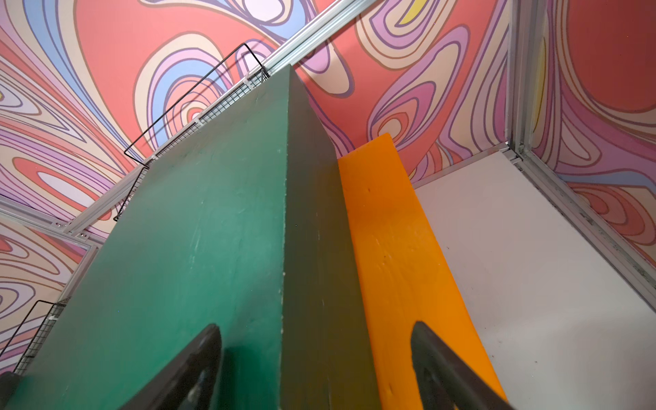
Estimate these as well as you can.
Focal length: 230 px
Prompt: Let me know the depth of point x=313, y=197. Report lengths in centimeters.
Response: 17.1 cm

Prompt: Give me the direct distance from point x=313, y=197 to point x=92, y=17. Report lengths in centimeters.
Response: 51.9 cm

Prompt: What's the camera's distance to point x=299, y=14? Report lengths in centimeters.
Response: 39.5 cm

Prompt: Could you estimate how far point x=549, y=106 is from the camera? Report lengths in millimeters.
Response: 429 mm

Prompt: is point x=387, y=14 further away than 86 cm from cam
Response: no

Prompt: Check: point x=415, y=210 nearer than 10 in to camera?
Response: yes

